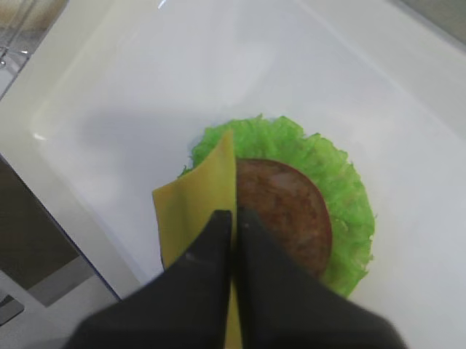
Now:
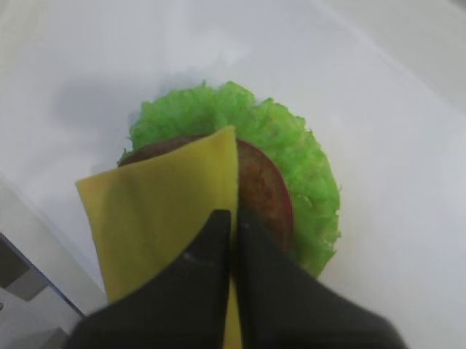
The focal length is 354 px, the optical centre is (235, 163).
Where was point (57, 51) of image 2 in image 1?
[130, 78]
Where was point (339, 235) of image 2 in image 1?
[371, 258]
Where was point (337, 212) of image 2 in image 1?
[371, 237]
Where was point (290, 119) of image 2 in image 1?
[333, 152]
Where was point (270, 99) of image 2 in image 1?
[317, 134]
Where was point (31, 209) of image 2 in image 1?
[90, 213]
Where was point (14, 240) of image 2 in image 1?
[75, 238]
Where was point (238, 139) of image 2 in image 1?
[286, 164]
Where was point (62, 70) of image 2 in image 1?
[133, 94]
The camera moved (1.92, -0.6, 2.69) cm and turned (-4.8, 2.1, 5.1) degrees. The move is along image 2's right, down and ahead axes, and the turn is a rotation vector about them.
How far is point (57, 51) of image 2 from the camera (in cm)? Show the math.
Same point in image 1: (130, 78)
Lens distortion: small
Without the rotation = (130, 78) rotated by (4.8, -2.1, -5.1) degrees = (104, 55)
Parallax in x = 104 - 57 = 47 px
Pixels from centre = 104 - 235 = -131 px
Depth = (focal length * move right - pixels from centre * move ahead) / parallax = (354 * 1.92 - (-131) * 2.69) / 47 = (679.68 - (-352.39)) / 47 = 1032.07 / 47 = 22.0 cm
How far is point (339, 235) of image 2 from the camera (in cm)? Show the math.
Same point in image 1: (371, 258)
Lens distortion: small
Without the rotation = (371, 258) rotated by (4.8, -2.1, -5.1) degrees = (360, 214)
Parallax in x = 360 - 339 = 21 px
Pixels from centre = 360 - 235 = 125 px
Depth = (focal length * move right - pixels from centre * move ahead) / parallax = (354 * 1.92 - 125 * 2.69) / 21 = (679.68 - 336.25) / 21 = 343.43 / 21 = 16.4 cm
